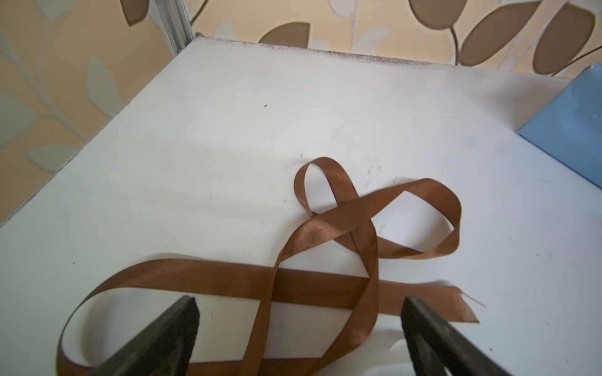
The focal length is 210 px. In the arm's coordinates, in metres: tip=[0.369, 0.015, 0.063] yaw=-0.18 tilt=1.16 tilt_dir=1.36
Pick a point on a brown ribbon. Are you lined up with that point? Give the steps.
Brown ribbon: at (368, 295)
Where the gripper would land if lowered vertically: (295, 326)
Gap right in the image ≈ 0.051 m
Gap up in the image ≈ 0.017 m
Image right, in the arm's axes = (cos(yaw), sin(yaw)) = (cos(-0.18), sin(-0.18)) = (0.984, -0.179)
Image up, in the arm's axes = (-sin(yaw), cos(yaw)) = (0.179, 0.984)
Move = gap right * image right + gap up * image up = 0.051 * (0.984, -0.179) + 0.017 * (0.179, 0.984) = (0.053, 0.008) m
New position = tip + move = (0.369, 0.015) + (0.053, 0.008) = (0.422, 0.023) m
Distance to move = sqrt(0.053^2 + 0.008^2) = 0.054 m
Lined up (within 0.02 m)? 0.054 >= 0.02, so no
